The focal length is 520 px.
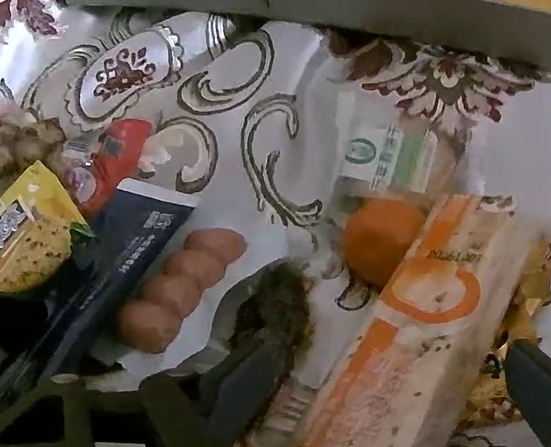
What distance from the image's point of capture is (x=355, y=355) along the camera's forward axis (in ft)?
0.487

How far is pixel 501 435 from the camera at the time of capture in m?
0.145

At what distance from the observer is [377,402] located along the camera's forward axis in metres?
0.133

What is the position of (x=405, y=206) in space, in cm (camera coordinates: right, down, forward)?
(5.2, -0.7, 20.6)

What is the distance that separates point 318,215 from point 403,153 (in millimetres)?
50

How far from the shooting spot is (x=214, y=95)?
0.855 feet

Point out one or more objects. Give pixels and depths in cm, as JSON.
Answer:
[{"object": "mandarin", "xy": [379, 243], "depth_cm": 20.0}, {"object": "orange-and-white wrapped bar", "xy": [419, 337], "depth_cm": 14.4}]

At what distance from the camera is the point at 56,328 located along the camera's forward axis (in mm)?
177

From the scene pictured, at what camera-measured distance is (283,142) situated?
25.6 cm

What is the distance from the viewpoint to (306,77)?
27.1 cm

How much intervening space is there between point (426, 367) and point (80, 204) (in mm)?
177

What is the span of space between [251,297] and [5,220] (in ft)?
0.354

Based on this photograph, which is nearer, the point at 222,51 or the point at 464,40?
the point at 464,40

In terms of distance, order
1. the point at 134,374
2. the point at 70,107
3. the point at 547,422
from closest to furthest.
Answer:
the point at 547,422
the point at 134,374
the point at 70,107

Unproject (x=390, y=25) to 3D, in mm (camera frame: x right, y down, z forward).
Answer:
(59, -108, 264)

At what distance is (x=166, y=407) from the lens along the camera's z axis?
3.28 inches

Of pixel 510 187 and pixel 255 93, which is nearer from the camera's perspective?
pixel 510 187

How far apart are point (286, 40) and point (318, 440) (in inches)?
8.55
